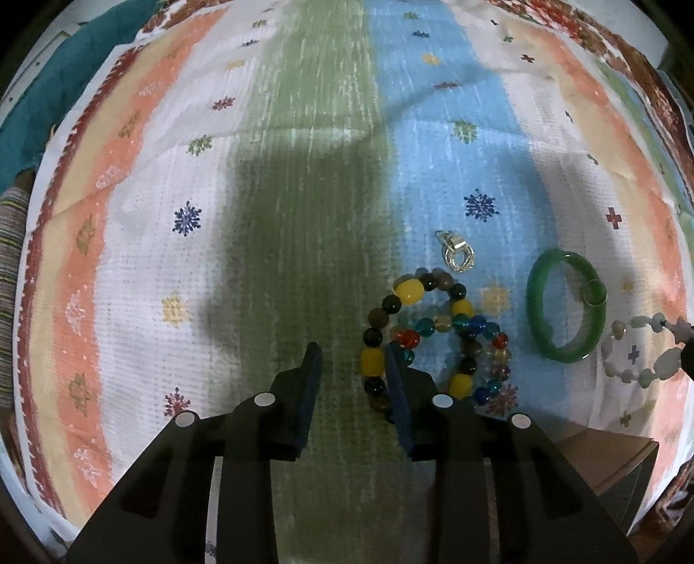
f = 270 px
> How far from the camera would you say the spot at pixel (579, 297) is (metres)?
0.132
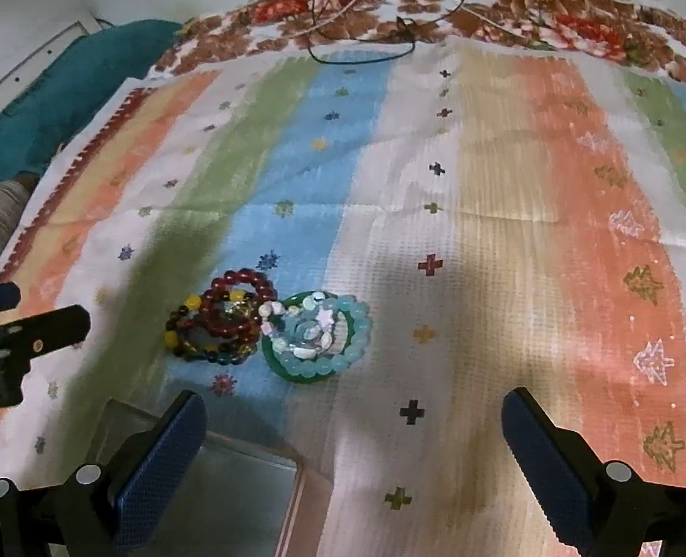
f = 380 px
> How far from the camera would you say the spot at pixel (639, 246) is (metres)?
0.259
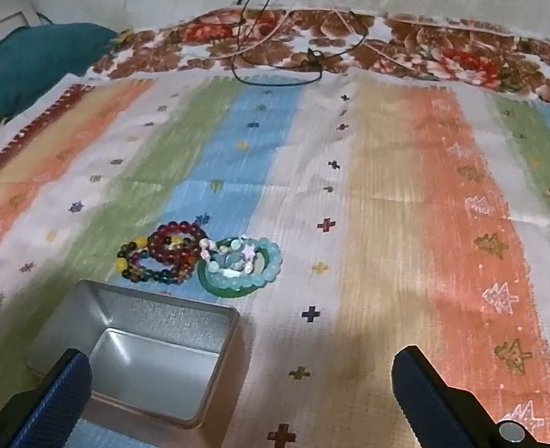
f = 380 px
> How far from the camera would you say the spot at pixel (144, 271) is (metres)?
0.371
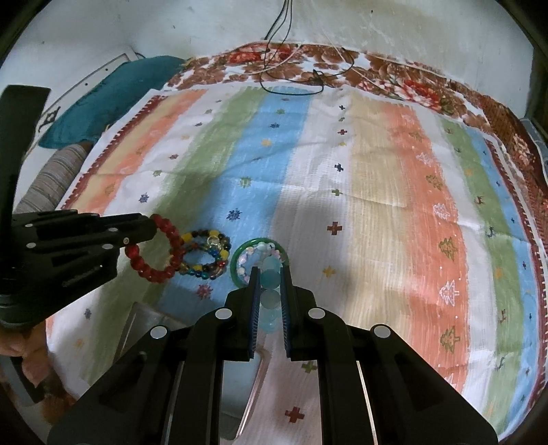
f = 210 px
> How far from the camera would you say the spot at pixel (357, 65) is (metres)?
0.539
